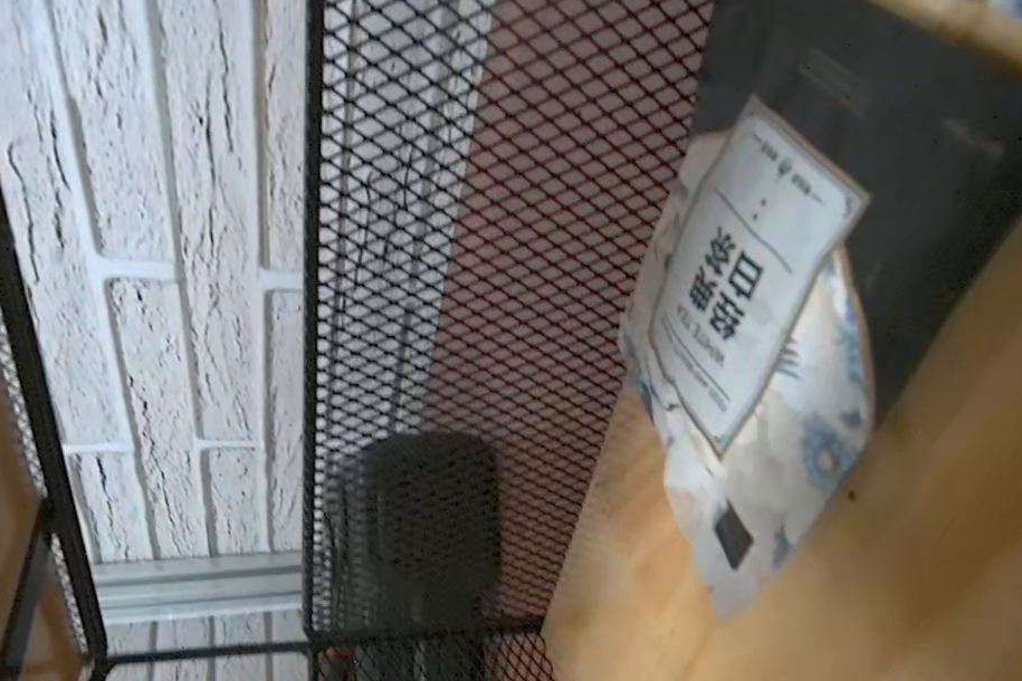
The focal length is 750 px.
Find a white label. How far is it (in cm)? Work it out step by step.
Pixel: (772, 210)
Edge pixels: (675, 387), (809, 145)
Apparent size = √((809 - 675)² + (387 - 145)²) = 277 px
Real size ≈ 5.0 cm
Depth = focal length · real size / apparent size = 750 · 5.0 / 277 = 13.5 cm
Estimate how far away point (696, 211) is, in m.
0.14
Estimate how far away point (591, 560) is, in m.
0.22
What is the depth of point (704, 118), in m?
0.14
